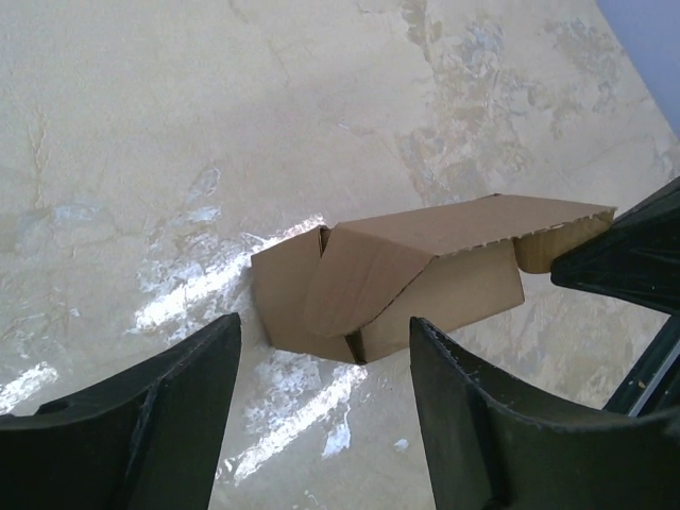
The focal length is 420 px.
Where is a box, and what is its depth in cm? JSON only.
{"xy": [338, 292], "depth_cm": 15.7}
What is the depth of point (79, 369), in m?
0.221
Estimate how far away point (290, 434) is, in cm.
25.7
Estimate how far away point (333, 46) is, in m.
0.336
